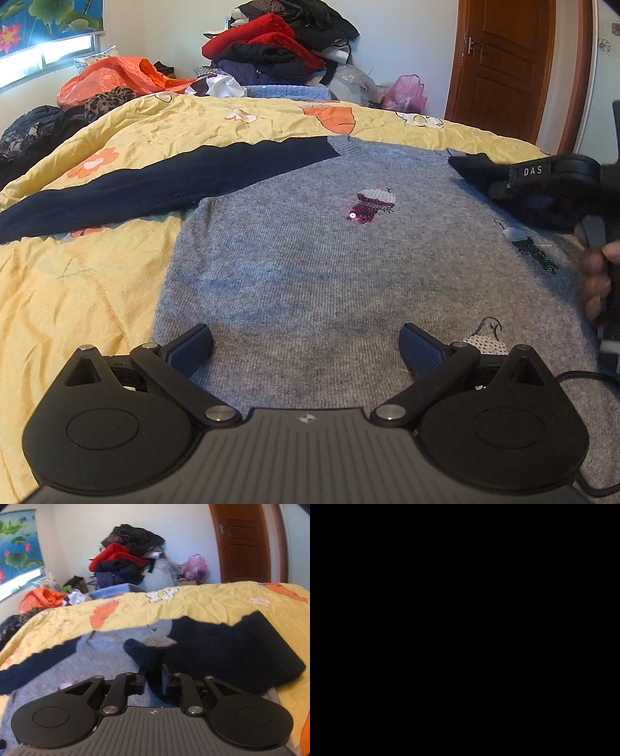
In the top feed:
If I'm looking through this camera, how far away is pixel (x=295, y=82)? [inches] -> 51.5 in
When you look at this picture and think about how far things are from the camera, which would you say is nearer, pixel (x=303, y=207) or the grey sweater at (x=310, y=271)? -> The grey sweater at (x=310, y=271)
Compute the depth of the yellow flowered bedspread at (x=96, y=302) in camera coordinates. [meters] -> 0.147 m
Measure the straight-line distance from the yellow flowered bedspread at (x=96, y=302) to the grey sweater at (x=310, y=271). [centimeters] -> 13.9 cm
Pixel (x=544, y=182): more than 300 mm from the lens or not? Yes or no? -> No
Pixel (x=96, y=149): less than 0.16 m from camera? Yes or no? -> No
